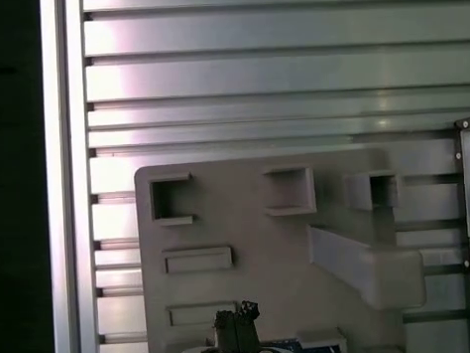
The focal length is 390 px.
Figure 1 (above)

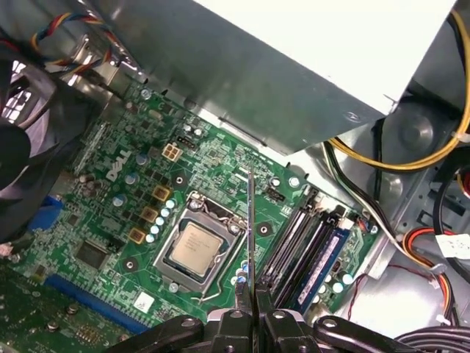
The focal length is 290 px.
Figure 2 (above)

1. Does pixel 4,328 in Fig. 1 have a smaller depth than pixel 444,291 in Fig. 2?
No
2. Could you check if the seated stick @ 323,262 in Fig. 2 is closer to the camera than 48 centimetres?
Yes
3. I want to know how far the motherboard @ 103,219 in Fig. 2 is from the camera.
22.3 centimetres
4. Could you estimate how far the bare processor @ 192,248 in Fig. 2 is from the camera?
21.8 centimetres
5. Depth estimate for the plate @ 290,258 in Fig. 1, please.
33.5 centimetres
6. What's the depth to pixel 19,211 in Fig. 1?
111.7 centimetres
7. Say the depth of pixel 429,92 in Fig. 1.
35.7 centimetres
